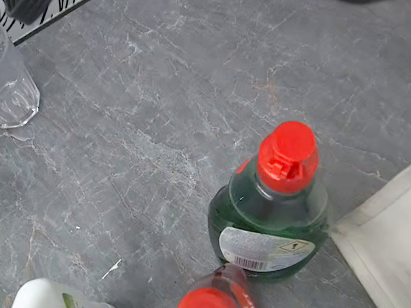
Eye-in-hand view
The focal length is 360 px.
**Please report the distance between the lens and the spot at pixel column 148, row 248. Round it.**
36 cm

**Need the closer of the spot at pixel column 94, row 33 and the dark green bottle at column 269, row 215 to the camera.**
the dark green bottle at column 269, row 215

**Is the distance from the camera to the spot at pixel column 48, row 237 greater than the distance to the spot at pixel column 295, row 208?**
yes

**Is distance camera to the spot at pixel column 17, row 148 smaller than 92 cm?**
yes

